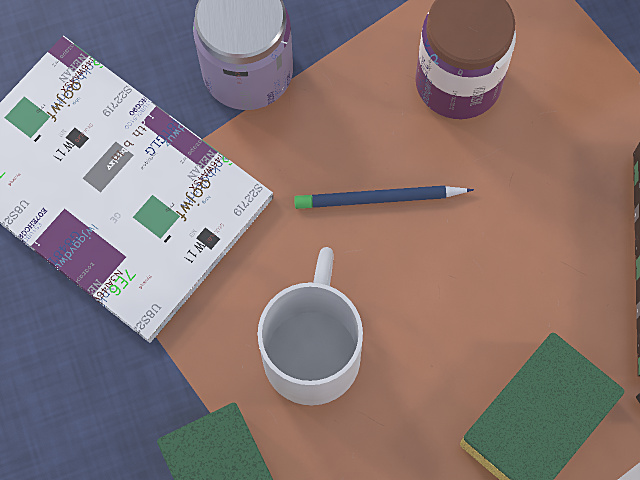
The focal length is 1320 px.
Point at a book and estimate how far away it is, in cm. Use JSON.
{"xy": [117, 189], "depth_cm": 103.1}
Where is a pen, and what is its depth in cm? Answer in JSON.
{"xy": [377, 196], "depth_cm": 103.1}
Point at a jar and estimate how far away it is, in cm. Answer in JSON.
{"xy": [464, 56], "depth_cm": 96.2}
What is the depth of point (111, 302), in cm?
100.3
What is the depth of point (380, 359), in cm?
100.2
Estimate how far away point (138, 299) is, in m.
1.00
